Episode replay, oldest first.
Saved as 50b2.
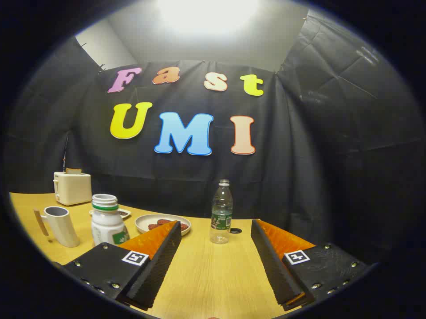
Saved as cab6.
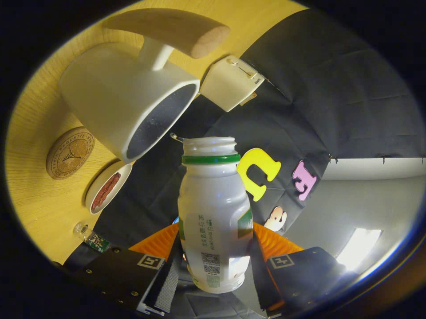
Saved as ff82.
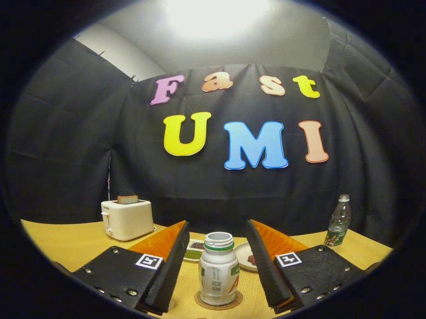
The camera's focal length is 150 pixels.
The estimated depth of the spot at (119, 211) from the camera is 16.5in.
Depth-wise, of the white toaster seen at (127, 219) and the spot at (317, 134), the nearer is the white toaster seen at (127, 219).
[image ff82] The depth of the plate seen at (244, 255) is 12.4in.
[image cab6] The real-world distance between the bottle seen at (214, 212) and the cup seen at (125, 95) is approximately 3.6in.
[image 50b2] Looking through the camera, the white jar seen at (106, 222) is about 5.2in away.
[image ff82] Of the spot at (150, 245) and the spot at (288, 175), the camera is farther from the spot at (288, 175).
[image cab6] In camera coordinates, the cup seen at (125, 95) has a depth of 2.1in.
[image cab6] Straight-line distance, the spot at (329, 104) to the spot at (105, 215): 64.8in.
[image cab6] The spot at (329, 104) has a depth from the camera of 28.0in.
